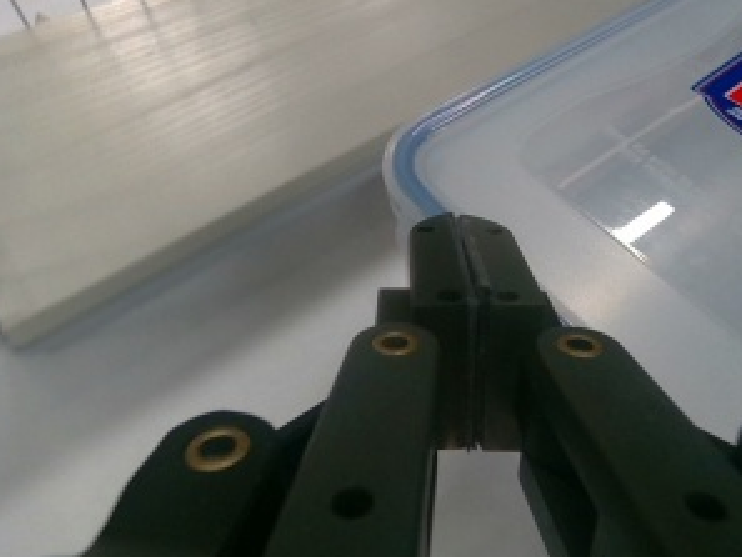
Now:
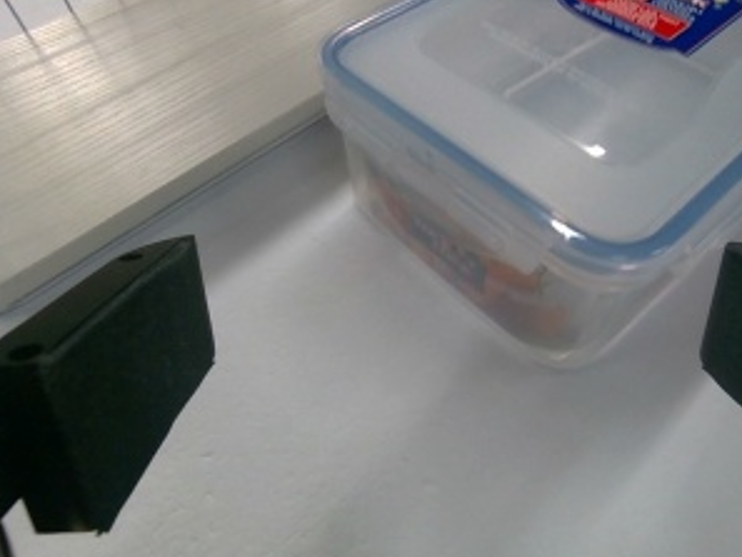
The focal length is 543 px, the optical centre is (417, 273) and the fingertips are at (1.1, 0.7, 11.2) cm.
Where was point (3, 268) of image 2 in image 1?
[26, 301]
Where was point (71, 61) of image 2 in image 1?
[130, 50]
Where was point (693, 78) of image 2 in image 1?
out of view
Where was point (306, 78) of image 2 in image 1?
[382, 110]
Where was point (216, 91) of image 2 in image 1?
[284, 107]
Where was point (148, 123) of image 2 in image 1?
[206, 138]
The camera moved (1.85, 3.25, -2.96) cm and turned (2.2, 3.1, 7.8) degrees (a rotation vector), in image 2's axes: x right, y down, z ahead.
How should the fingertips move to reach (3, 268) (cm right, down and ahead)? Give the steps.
Match in image 1: (26, 301)
Lens distortion: small
Corrected for the turn = (26, 301) rotated by (-2.2, -3.1, -7.8) degrees = (-13, 381)
Parallax in y = 381 - 268 = 113 px
Pixels from centre = 381 - 273 = 108 px
Depth = (focal length * move down - pixels from centre * move ahead) / parallax = (543 * 3.25 - 108 * (-2.96)) / 113 = (1764.75 - (-319.68)) / 113 = 2084.43 / 113 = 18.4 cm
Right of the camera ~ -14.2 cm
Down from the camera ~ -0.2 cm
Offset = (right, down, depth) - fingertips = (-14.2, -0.2, 18.4) - (1.1, 0.7, 11.2) = (-15.3, -0.9, 7.2) cm
Between the fingers? no
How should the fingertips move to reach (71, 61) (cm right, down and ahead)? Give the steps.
Match in image 1: (130, 50)
Lens distortion: small
Corrected for the turn = (130, 50) rotated by (-2.2, -3.1, -7.8) degrees = (69, 111)
Parallax in y = 111 - 61 = 50 px
Pixels from centre = 111 - 273 = -162 px
Depth = (focal length * move down - pixels from centre * move ahead) / parallax = (543 * 3.25 - (-162) * (-2.96)) / 50 = (1764.75 - 479.52) / 50 = 1285.23 / 50 = 25.7 cm
Right of the camera ~ -16.6 cm
Down from the camera ~ -10.1 cm
Offset = (right, down, depth) - fingertips = (-16.6, -10.1, 25.7) - (1.1, 0.7, 11.2) = (-17.7, -10.8, 14.5) cm
Between the fingers? no
